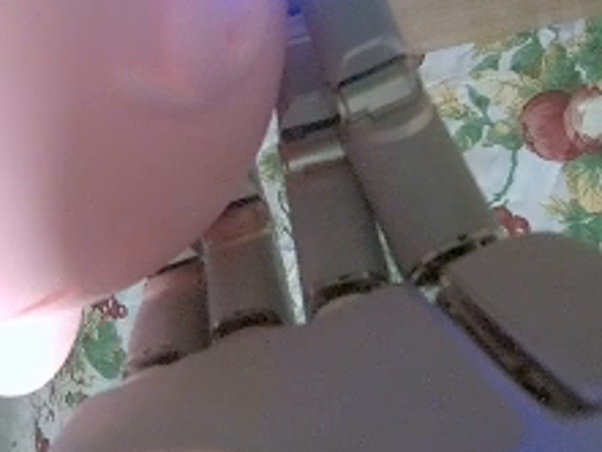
Pixel 543,118 appears at a camera distance of 53 centimeters.
From where the picture was taken, pixel 562,134 is about 53 centimeters away.
The image puts pixel 567,102 at a depth of 52 centimeters.
Seen from the camera, pixel 450,34 lies at a depth of 53 centimeters.
Seen from the camera, pixel 565,126 lies at a depth of 53 centimeters.
The image puts pixel 537,63 at a depth of 54 centimeters.
